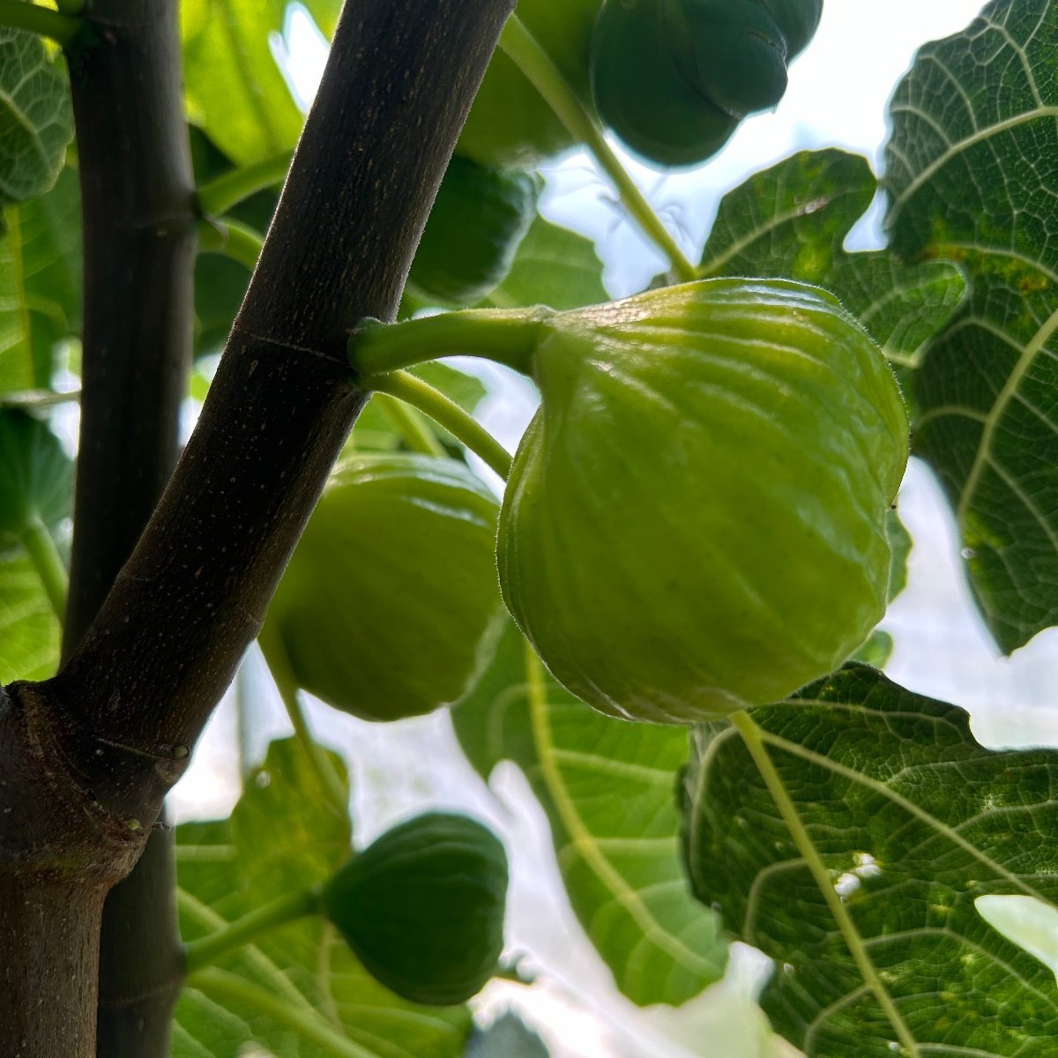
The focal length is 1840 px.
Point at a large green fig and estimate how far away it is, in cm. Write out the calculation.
Pixel: (702, 498)
Edge pixels: (615, 714), (790, 282)
Size in pixels = √((790 - 615)² + (714 - 282)²) = 466 px
True size ≈ 5.2 cm
Depth = focal length · true size / size in pixels = 1840 · 5.2 / 466 = 20.5 cm
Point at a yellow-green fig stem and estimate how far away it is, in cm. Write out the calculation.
Pixel: (449, 339)
Edge pixels: (349, 351), (552, 316)
Size in pixels = √((552 - 349)² + (351 - 316)²) = 206 px
True size ≈ 2.4 cm
Depth = focal length · true size / size in pixels = 1840 · 2.4 / 206 = 21.4 cm
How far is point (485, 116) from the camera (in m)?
0.300
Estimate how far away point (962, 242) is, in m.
0.301
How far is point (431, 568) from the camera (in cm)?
28.2
